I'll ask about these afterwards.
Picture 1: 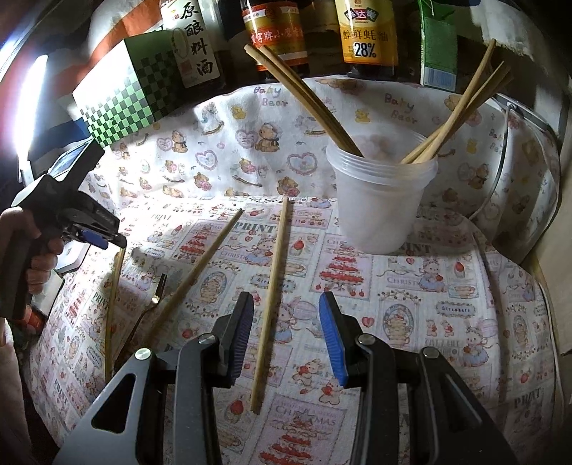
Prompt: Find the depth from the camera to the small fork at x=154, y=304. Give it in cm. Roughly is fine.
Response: approximately 20 centimetres

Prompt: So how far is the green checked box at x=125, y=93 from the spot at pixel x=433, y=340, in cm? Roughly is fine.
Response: approximately 43 centimetres

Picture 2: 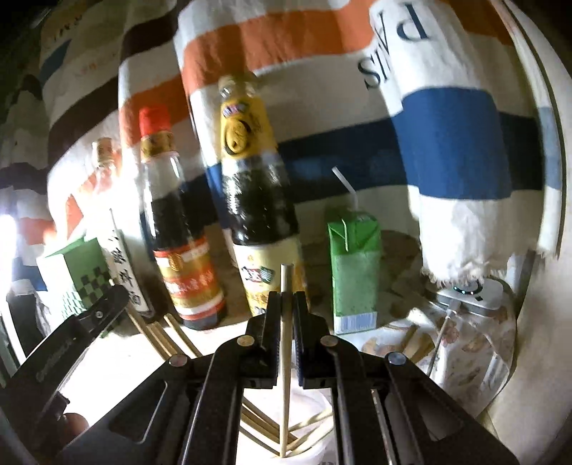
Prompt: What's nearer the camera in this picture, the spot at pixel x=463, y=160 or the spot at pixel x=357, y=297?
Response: the spot at pixel x=463, y=160

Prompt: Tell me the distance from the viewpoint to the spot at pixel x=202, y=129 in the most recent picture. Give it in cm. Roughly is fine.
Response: approximately 18 centimetres

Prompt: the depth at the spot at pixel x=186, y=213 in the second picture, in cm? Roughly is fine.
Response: approximately 21 centimetres

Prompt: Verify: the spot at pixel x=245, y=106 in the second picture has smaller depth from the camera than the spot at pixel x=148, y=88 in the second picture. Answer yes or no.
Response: yes

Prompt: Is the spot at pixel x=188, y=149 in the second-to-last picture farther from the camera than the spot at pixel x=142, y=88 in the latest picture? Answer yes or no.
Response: yes

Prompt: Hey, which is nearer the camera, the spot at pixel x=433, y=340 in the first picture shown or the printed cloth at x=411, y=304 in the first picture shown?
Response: the spot at pixel x=433, y=340 in the first picture shown

